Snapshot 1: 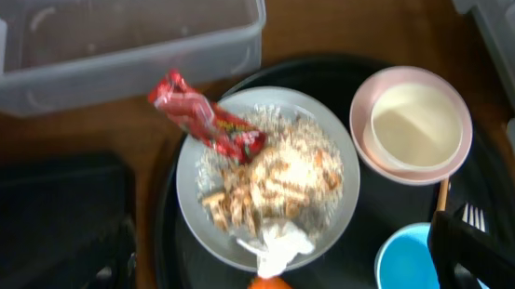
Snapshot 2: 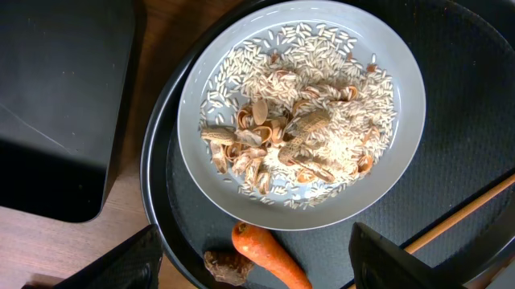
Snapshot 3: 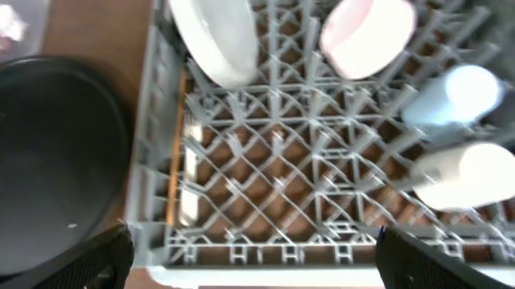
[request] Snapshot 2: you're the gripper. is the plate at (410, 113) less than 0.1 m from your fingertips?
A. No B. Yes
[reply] A
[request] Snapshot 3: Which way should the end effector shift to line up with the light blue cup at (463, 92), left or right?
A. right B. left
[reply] A
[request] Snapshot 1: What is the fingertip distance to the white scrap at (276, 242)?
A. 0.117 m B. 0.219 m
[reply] B
